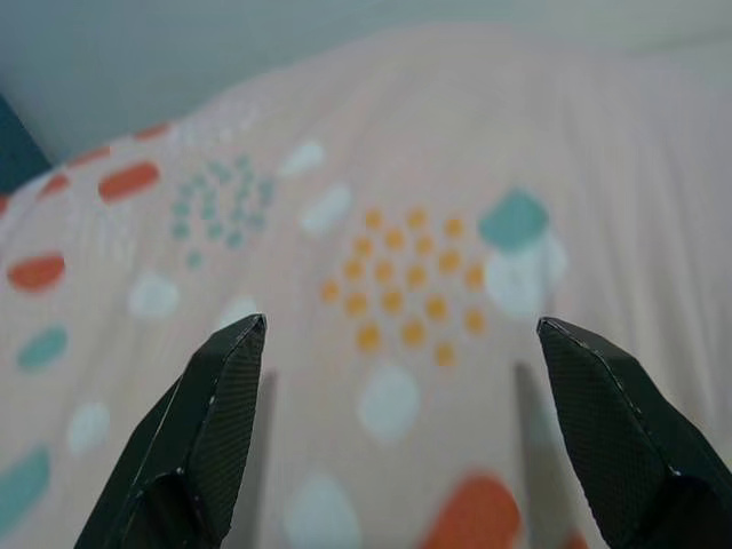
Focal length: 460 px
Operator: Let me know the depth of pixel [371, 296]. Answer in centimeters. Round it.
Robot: It's 17 cm away.
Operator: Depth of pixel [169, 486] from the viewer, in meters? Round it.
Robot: Roughly 0.07 m from the viewpoint.
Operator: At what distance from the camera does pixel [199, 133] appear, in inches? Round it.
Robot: I'd say 11 in.
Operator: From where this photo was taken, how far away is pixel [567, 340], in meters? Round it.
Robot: Depth: 0.10 m.
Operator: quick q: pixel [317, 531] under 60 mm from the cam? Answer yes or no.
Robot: No
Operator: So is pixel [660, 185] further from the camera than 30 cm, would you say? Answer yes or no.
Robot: No
